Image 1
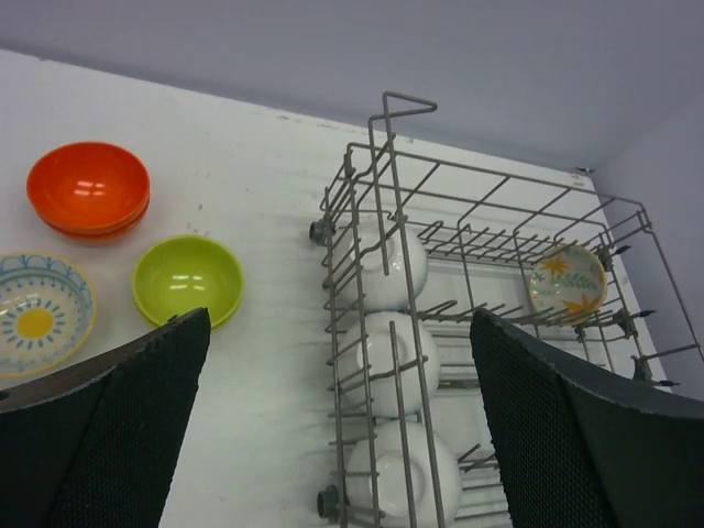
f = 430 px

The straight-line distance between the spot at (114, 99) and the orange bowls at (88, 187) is 18.0 cm.
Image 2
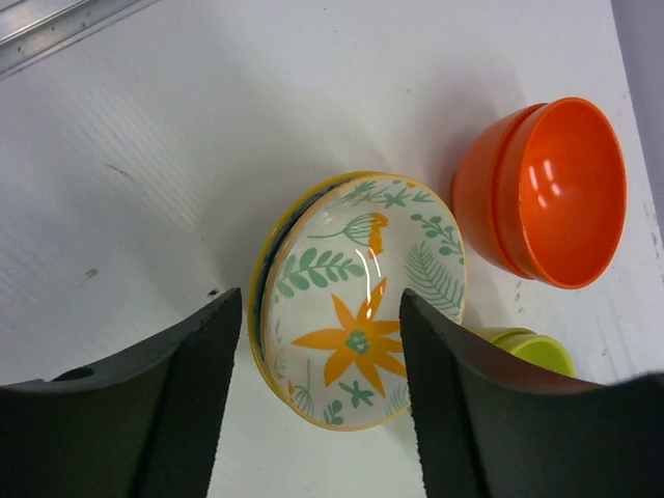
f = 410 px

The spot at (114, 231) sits 18.8 cm from the camera.
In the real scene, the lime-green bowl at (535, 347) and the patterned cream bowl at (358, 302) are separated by 12.7 cm, point to point.
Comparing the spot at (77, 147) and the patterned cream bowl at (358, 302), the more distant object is the patterned cream bowl at (358, 302).
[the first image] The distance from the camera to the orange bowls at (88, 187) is 47.9 cm.
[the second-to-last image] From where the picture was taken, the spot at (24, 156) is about 50.9 cm away.
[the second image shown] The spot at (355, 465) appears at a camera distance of 27.4 cm.
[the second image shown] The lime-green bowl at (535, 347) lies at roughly 26.6 cm from the camera.
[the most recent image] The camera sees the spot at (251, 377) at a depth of 23.0 cm.
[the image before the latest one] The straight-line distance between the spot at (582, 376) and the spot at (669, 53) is 80.9 cm.
